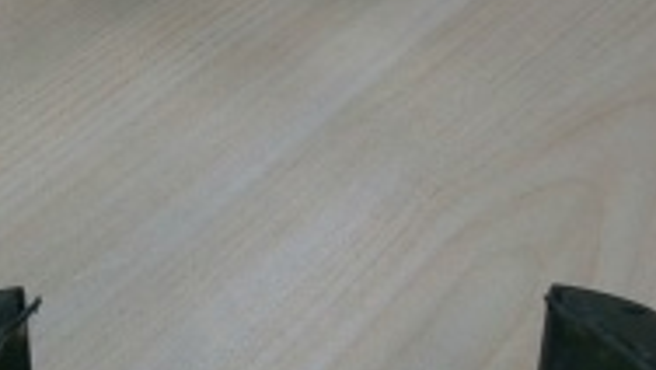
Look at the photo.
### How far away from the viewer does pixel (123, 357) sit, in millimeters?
121

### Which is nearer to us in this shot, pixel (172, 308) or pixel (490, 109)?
pixel (172, 308)

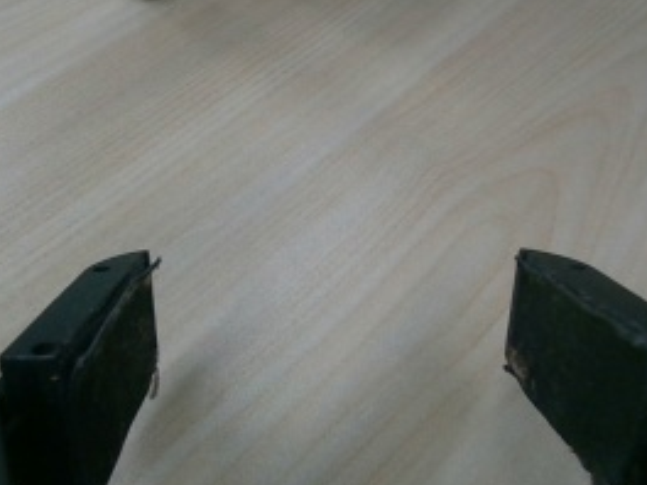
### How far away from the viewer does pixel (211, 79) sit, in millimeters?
161

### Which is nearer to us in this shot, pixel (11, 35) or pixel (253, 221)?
pixel (253, 221)

